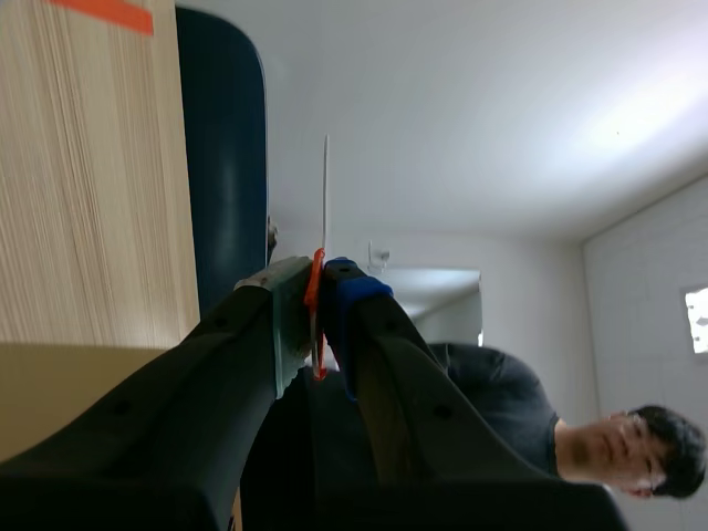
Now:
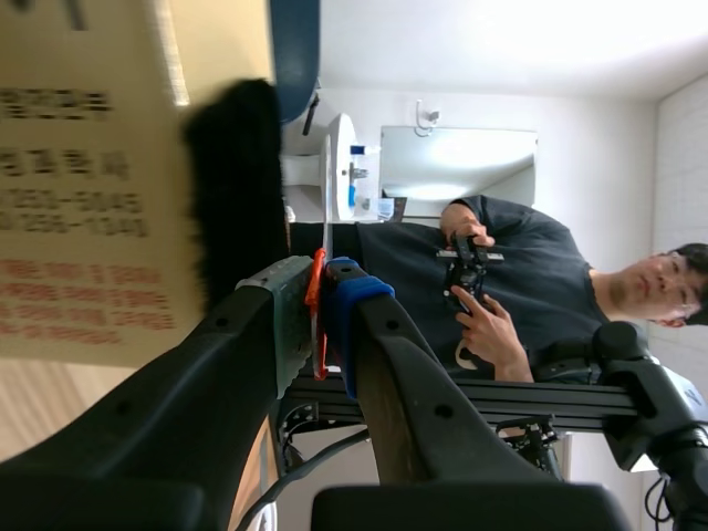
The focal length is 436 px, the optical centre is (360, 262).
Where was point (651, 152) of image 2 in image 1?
[582, 286]
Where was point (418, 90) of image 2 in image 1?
[370, 231]
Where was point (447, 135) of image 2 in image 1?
[398, 271]
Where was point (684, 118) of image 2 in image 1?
[605, 259]
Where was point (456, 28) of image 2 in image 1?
[400, 187]
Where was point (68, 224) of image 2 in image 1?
out of view
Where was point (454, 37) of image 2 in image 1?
[398, 193]
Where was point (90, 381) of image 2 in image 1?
out of view
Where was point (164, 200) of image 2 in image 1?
out of view
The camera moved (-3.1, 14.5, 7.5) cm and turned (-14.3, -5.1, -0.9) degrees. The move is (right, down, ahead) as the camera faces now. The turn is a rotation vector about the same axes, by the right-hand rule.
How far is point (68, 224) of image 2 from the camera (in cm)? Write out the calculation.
Same point in image 1: out of view, so can't triangulate
Estimated depth ≈ 12.7 cm
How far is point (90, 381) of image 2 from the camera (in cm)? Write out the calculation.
Same point in image 1: out of view, so can't triangulate
Estimated depth ≈ 23.5 cm
